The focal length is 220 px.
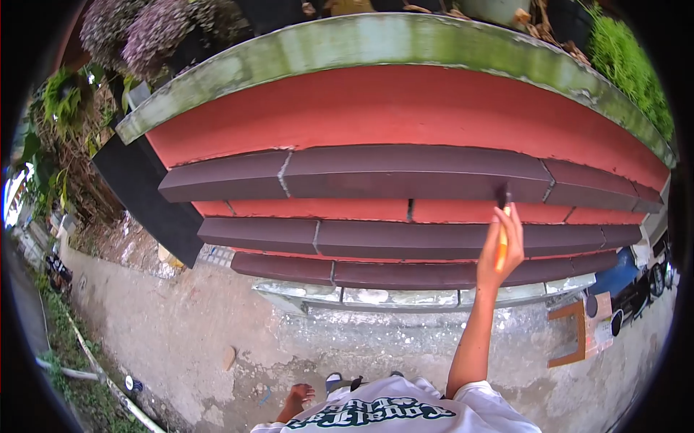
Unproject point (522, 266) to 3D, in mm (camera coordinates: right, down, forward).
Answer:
(822, 226, 785)

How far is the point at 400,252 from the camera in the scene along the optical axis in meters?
0.841

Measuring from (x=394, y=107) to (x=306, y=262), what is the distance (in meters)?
0.725

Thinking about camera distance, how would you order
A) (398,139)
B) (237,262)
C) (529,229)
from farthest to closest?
(237,262), (529,229), (398,139)

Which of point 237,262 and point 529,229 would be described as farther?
point 237,262

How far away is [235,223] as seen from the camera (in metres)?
0.760

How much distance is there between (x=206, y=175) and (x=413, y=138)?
1.796ft

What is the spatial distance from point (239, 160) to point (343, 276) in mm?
587

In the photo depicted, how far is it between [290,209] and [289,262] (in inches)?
13.30

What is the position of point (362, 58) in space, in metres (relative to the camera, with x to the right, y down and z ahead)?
(0.020, -0.211, 0.237)

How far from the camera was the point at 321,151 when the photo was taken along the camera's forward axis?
48.1cm

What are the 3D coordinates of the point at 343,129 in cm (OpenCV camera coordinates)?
(-0.7, -18.4, 43.7)

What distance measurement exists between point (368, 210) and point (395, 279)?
0.338 meters

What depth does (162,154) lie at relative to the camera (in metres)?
0.531

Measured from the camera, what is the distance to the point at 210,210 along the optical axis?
2.521 ft

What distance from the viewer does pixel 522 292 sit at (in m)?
0.889

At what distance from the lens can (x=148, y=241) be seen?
2.536 m

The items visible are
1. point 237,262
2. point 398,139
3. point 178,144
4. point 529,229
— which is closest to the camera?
point 398,139

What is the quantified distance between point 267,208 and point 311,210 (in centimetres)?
15.3

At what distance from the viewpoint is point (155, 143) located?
1.624ft

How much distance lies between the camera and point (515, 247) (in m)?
0.287

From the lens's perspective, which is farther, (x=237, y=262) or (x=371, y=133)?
(x=237, y=262)
